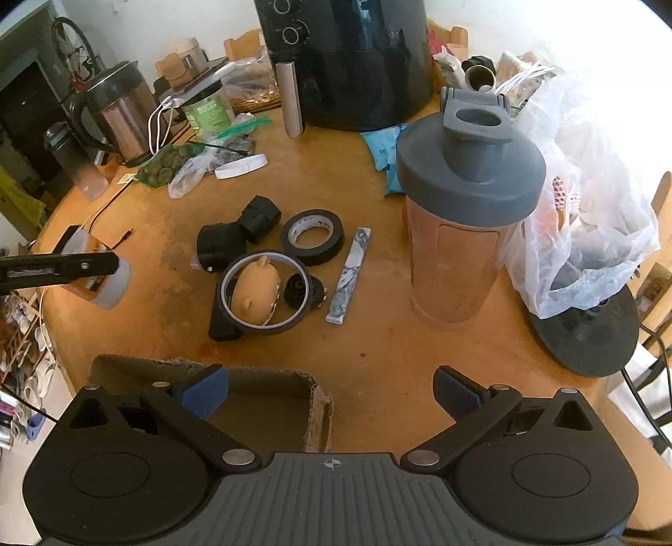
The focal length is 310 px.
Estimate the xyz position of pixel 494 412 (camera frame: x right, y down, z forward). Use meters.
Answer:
(0.043, 0.031, 0.071)

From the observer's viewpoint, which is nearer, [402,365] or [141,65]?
[402,365]

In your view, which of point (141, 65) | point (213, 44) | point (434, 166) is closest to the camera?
point (434, 166)

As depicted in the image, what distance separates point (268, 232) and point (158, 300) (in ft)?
0.562

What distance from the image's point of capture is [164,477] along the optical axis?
0.141ft

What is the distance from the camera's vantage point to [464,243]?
0.570 ft

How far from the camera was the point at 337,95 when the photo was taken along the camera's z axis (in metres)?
0.431

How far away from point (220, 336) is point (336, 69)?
1.340 feet

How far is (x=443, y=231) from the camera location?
0.567 ft

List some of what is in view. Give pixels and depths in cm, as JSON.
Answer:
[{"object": "home dining table", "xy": [378, 345], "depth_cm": 28.6}]

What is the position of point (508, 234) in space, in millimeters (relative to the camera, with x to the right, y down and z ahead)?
(107, -35, 166)

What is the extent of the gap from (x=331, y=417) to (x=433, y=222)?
0.180 m

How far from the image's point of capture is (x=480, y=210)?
14.2cm

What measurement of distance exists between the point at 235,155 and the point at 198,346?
350 millimetres

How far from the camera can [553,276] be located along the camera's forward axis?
22.4cm

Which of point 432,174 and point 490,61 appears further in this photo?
point 490,61

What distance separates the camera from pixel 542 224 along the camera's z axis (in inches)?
8.41

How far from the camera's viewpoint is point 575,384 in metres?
0.221
